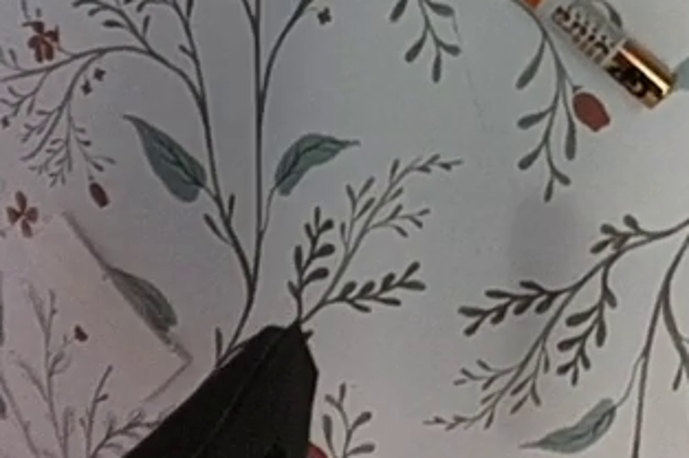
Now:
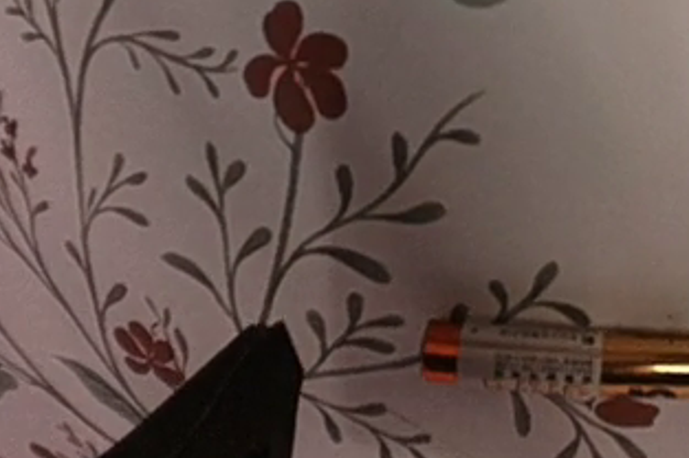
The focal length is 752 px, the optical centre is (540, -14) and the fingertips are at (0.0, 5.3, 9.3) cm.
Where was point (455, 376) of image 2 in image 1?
[539, 0]
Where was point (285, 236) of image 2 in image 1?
out of view
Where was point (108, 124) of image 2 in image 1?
out of view
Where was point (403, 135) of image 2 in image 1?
out of view
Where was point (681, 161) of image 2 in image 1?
out of view
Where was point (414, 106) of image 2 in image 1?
out of view
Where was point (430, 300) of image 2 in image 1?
out of view
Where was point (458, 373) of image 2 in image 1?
[541, 1]
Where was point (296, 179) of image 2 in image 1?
out of view
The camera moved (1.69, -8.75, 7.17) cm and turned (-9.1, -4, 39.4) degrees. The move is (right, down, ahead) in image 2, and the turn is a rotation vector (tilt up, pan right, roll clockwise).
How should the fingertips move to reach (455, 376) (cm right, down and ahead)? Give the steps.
Same point in image 1: (539, 0)
Lens distortion: too large to triangulate
Depth ≈ 10.5 cm
Right of the camera ≈ -1.3 cm
Down from the camera ≈ 6.0 cm
From the fingertips = (right, down, depth) - fingertips = (-1.3, 6.0, 10.5) - (0.0, 5.3, 9.3) = (-1.3, 0.7, 1.2) cm
Is that point where the fingertips would close? maybe
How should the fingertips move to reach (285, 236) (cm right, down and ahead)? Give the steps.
Same point in image 1: out of view, so can't triangulate
Depth ≈ 11.2 cm
Right of the camera ≈ -4.1 cm
Down from the camera ≈ 4.0 cm
From the fingertips = (right, down, depth) - fingertips = (-4.1, 4.0, 11.2) - (0.0, 5.3, 9.3) = (-4.1, -1.3, 1.9) cm
Is that point where the fingertips would close? no
